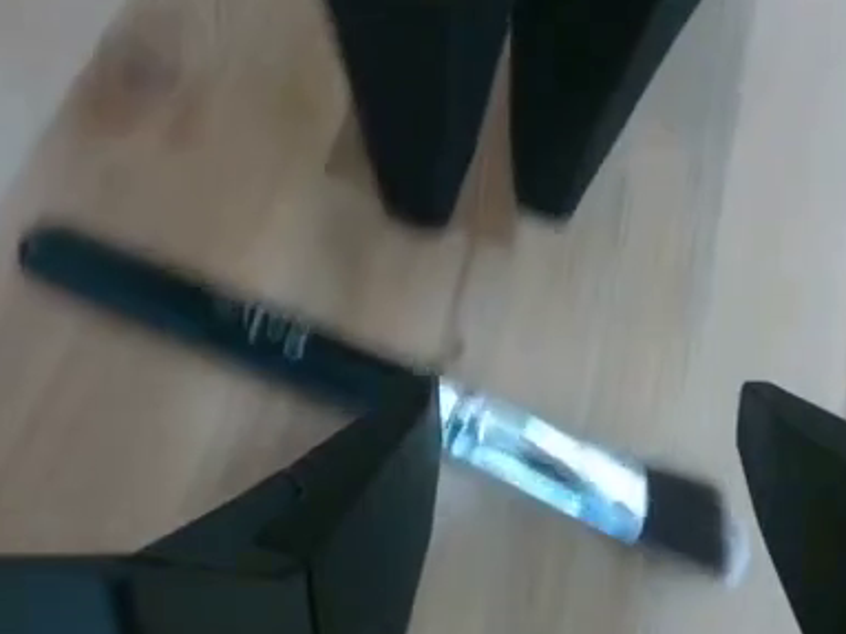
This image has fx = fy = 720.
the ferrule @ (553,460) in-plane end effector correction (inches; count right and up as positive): [-0.2, -0.9]
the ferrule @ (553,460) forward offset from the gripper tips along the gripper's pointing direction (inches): 0.6
